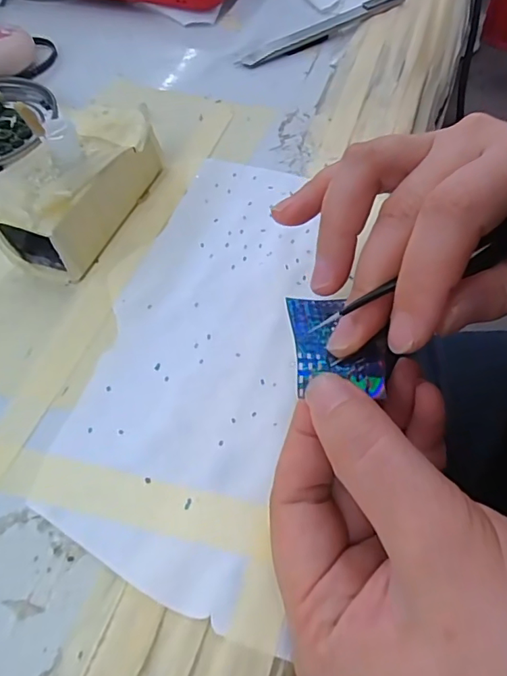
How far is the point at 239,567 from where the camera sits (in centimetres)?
17.1

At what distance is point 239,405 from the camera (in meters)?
0.199

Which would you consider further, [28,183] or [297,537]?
[28,183]

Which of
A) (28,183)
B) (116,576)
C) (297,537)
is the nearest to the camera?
(297,537)

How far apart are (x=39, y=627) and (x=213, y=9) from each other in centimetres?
34.9

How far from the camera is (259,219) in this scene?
0.796 ft

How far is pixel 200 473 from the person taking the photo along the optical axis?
18.9cm

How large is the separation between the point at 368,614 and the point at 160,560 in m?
0.070

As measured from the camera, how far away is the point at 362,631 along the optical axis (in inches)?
5.31

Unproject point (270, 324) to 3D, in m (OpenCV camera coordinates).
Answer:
(0.008, -0.007, 0.215)

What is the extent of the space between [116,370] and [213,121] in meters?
0.157

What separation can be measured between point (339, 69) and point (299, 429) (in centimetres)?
24.0

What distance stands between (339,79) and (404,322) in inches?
8.39

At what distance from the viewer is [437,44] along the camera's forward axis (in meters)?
0.308

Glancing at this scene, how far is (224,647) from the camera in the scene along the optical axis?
0.162 meters

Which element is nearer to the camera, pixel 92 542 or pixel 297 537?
pixel 297 537

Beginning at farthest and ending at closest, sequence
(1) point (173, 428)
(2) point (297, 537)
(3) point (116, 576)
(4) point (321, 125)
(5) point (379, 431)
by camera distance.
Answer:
(4) point (321, 125), (1) point (173, 428), (3) point (116, 576), (2) point (297, 537), (5) point (379, 431)

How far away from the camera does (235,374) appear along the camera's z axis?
0.676ft

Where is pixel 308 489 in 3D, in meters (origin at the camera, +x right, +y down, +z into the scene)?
(0.018, 0.044, 0.160)

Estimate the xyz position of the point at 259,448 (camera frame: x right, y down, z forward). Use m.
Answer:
(0.004, 0.037, 0.189)

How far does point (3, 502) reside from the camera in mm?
196

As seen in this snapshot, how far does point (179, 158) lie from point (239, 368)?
0.424 ft

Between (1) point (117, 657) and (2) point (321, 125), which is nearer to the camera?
(1) point (117, 657)
